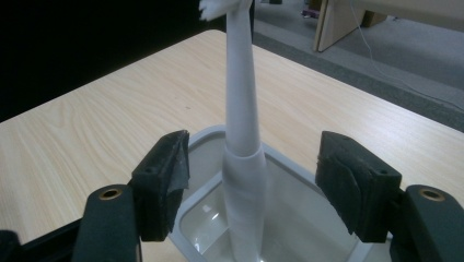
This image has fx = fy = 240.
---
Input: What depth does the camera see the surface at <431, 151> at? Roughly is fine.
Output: 11 inches
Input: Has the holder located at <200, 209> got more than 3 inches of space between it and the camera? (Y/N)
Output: Y
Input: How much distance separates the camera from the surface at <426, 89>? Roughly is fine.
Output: 55 inches
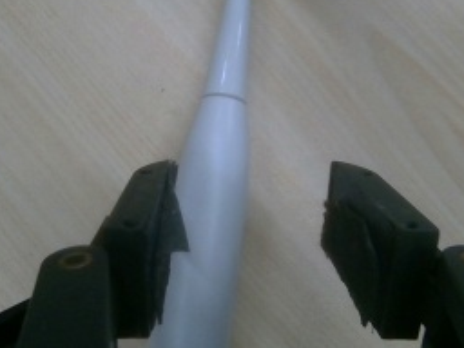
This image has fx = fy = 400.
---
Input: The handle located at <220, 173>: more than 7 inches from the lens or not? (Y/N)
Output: N
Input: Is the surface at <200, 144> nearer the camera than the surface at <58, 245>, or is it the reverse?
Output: The surface at <200, 144>
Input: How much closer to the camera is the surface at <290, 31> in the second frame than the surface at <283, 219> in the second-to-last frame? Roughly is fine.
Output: 1 inch
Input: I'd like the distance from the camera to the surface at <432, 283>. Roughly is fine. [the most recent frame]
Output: 3 inches
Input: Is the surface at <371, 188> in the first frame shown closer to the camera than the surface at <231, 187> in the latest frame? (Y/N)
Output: Y
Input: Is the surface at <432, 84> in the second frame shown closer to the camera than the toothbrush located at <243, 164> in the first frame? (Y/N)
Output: N
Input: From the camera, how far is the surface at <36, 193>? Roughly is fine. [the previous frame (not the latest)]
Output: 10 inches
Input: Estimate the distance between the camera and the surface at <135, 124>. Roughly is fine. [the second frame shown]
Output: 6 inches
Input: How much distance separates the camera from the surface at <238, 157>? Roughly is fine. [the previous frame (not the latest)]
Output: 4 inches
